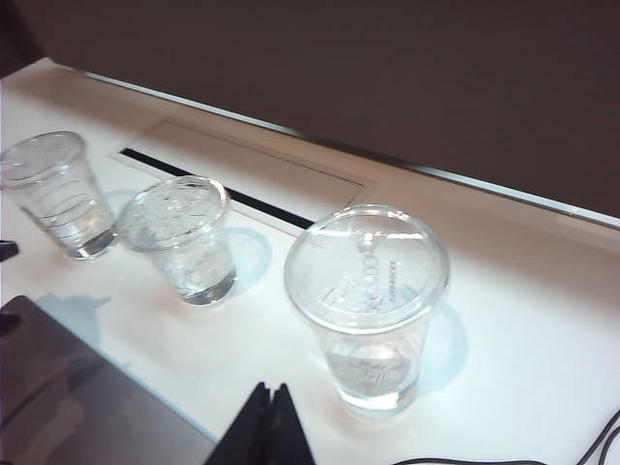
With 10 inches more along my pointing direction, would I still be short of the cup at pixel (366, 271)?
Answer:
no
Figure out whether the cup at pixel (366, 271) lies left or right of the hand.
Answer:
right
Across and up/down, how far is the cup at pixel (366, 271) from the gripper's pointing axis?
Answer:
right 1.4 inches, down 2.8 inches
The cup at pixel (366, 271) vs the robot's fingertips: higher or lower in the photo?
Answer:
higher
